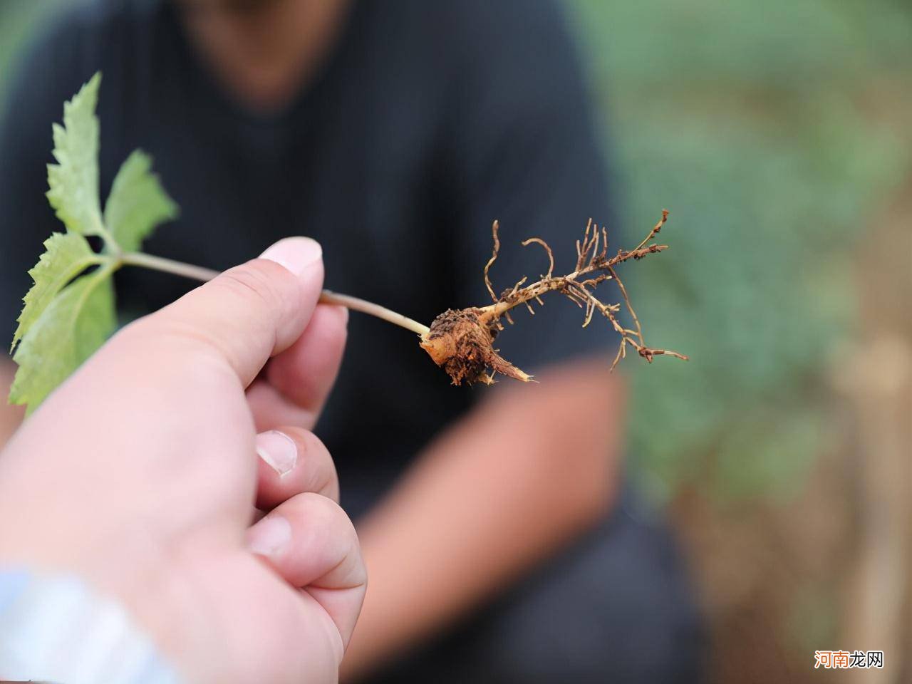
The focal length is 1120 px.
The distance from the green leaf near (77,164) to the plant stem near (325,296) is 7cm.
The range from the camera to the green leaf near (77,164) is 27cm.
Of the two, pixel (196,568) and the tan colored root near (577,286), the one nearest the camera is pixel (196,568).
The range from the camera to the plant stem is 28cm.
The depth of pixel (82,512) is 20cm.
